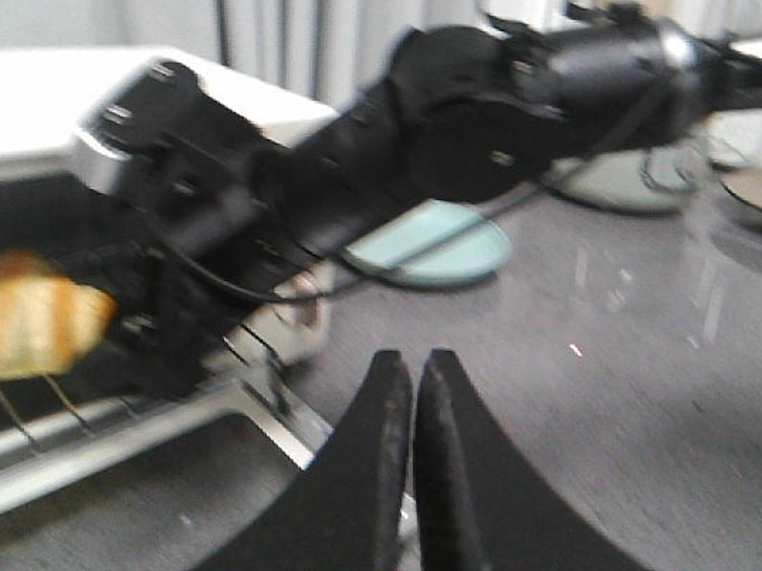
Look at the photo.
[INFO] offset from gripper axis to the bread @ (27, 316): 7.3 inches to the left; 3.9 inches down
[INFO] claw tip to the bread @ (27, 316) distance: 11.6 inches
